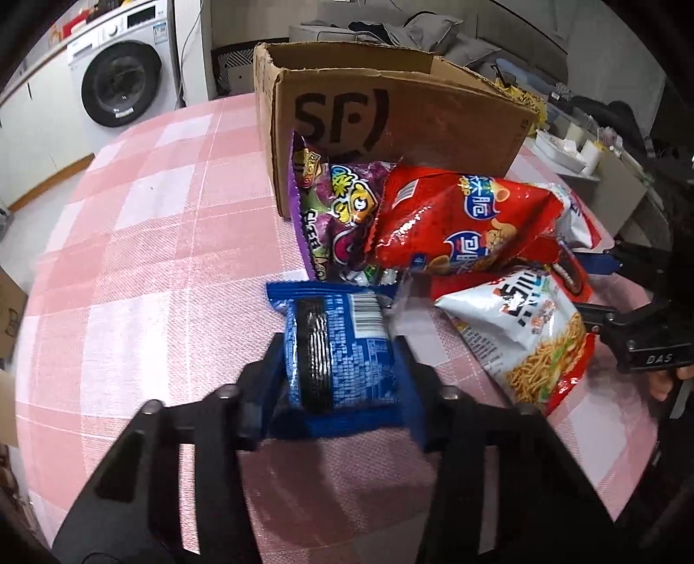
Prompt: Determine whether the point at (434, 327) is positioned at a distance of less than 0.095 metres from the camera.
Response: No

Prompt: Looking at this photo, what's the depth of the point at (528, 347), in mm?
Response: Approx. 116 millimetres

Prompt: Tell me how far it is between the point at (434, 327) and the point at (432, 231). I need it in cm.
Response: Approx. 6.9 centimetres

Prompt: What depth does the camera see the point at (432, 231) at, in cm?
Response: Approx. 13.1 centimetres

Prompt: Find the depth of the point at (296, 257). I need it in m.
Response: Approx. 0.195 metres

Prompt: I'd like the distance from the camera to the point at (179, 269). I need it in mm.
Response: Approx. 181 millimetres

